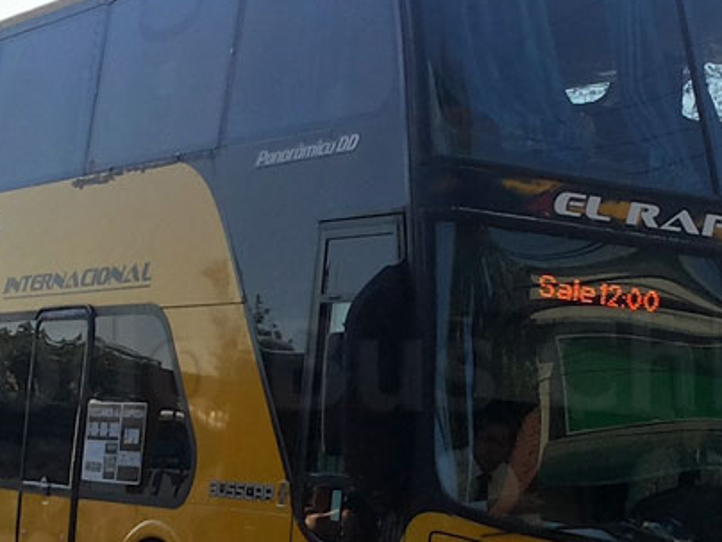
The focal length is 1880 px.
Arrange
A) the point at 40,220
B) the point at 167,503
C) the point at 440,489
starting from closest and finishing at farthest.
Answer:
the point at 440,489
the point at 167,503
the point at 40,220

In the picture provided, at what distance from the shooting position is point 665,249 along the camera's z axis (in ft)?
25.4

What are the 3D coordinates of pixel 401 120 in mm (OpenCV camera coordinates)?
(163, -612, 7708)

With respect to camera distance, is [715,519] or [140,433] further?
[140,433]

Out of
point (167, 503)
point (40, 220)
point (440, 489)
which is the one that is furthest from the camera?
point (40, 220)

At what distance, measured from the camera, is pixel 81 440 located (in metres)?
10.0

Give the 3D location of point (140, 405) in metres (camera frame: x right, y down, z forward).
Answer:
(-1.12, 0.68, 9.46)

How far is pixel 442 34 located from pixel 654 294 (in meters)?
1.38

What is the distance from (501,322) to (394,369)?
1.51ft

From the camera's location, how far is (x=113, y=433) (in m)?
9.70

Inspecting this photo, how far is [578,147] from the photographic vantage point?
25.5 ft

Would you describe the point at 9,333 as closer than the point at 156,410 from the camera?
No

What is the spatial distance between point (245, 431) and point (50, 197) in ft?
9.46

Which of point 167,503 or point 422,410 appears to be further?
point 167,503

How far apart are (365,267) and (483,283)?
608mm

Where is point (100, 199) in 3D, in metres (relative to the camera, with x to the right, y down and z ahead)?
(-1.41, -0.39, 10.19)

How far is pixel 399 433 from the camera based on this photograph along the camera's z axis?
726cm

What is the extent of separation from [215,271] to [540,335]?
2.12m

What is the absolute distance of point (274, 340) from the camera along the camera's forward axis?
328 inches

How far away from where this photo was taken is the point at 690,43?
836 cm

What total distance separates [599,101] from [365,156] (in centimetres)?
101

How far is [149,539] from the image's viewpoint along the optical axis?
9273 millimetres

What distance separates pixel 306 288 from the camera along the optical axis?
26.9ft
